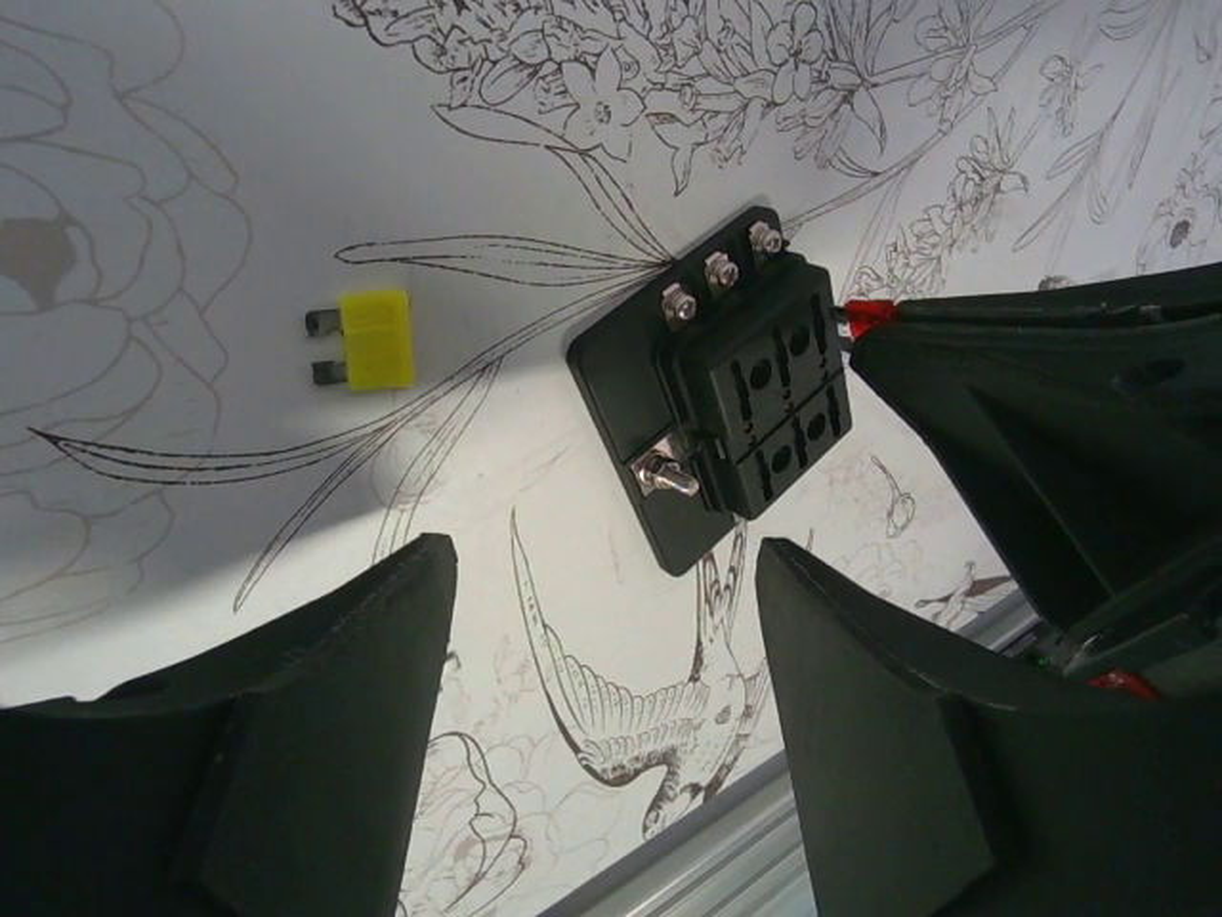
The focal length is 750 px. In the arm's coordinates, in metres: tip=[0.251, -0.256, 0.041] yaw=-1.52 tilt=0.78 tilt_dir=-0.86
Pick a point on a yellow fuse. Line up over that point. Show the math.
Yellow fuse: pixel (371, 319)
Spot straight below the gripper: (491, 487)
Error right in the picture ≈ -0.024 m
Error up in the picture ≈ 0.044 m
Picture right, in the arm's axes = (cos(yaw), sin(yaw)) = (cos(-1.52), sin(-1.52)) = (0.051, -0.999)
Picture up, in the arm's axes = (-sin(yaw), cos(yaw)) = (0.999, 0.051)
Move = error right * picture right + error up * picture up = -0.024 * (0.051, -0.999) + 0.044 * (0.999, 0.051) = (0.043, 0.026) m
New position = tip + move = (0.251, -0.256) + (0.043, 0.026) = (0.294, -0.230) m
Distance to move = sqrt(0.043^2 + 0.026^2) = 0.050 m
Already lined up (within 0.02 m)? 0.050 >= 0.02, so no
